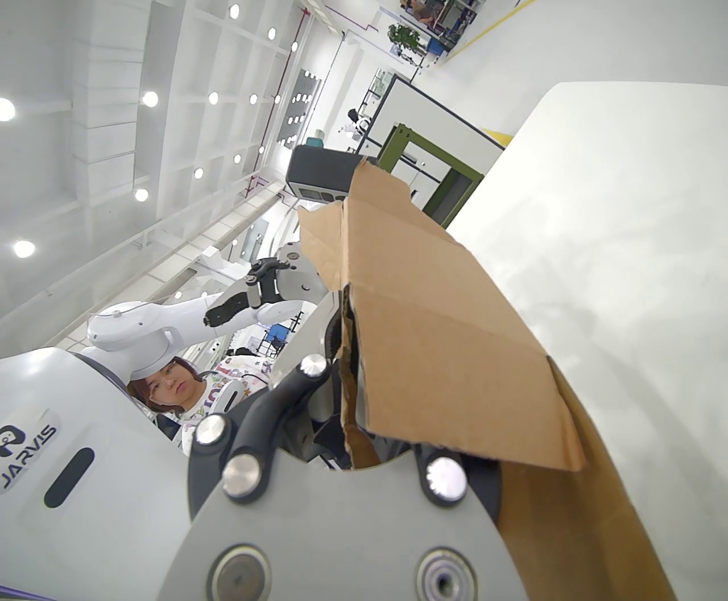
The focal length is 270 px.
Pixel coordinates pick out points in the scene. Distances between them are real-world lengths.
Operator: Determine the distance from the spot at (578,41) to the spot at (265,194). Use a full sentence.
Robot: The straight-line distance between the spot at (578,41) and the spot at (265,194) is 5.44 metres.
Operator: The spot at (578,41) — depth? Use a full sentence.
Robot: From where the picture was taken, the spot at (578,41) is about 1.36 metres away.
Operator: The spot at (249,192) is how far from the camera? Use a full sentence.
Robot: From the viewpoint of this photo, the spot at (249,192) is 5.76 metres away.
